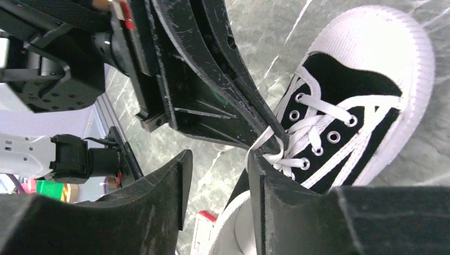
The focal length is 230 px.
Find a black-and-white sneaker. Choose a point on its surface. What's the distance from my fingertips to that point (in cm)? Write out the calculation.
Where the fingertips would meet: at (220, 155), depth ≈ 14.9 cm
Black-and-white sneaker: at (351, 110), depth ≈ 16.0 cm
Ahead = object depth − fingertip depth = 16.0 − 14.9 = 1.1 cm
Right of the fingertips ≈ 9.1 cm
Down from the fingertips ≈ -3.0 cm
Total distance = √(ahead² + right² + down²) = √(1.1² + 9.1² + (-3.0)²) = 9.6 cm
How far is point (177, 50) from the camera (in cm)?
14.5
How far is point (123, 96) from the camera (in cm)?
55.8
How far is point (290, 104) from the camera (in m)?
0.187
